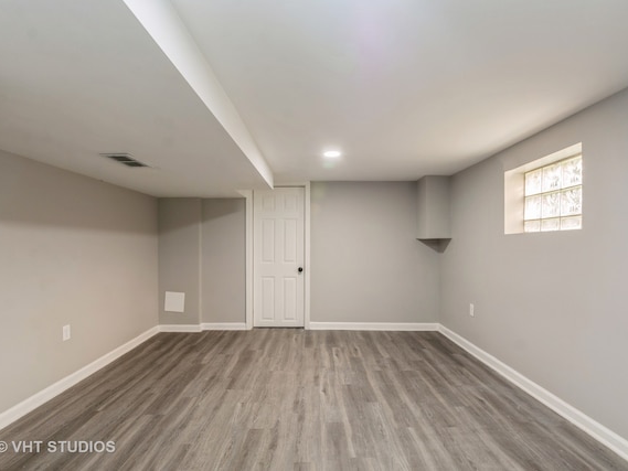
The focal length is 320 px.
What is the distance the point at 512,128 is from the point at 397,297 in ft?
9.06

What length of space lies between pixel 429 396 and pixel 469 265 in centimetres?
175

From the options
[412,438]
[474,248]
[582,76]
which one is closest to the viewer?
[582,76]

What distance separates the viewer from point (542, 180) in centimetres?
280

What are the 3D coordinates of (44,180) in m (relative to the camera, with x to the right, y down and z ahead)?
(-2.24, -0.46, 2.60)

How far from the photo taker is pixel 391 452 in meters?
1.95

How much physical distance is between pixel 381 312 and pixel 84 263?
370 centimetres

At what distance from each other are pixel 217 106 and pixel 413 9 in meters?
1.06

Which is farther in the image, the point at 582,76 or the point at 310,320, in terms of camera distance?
the point at 310,320

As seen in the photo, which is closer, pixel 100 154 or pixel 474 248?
pixel 100 154

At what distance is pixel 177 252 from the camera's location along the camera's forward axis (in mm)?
4537

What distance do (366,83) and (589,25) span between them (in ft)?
3.18

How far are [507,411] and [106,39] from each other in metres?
3.23

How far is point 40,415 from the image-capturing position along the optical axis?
2347mm

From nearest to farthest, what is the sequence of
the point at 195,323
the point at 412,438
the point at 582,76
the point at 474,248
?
the point at 582,76, the point at 412,438, the point at 474,248, the point at 195,323

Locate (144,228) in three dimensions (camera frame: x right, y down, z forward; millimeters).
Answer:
(-2264, -89, 4174)

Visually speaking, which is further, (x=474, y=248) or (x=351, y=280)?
(x=351, y=280)

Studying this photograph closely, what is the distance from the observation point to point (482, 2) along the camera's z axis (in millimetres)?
1200

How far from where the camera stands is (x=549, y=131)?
2.51m

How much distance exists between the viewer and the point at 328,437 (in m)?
2.10

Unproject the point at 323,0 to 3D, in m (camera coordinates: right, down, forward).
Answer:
(0.04, -0.87, 1.17)

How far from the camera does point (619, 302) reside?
1.96 m

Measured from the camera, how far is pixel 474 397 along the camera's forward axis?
8.64 feet
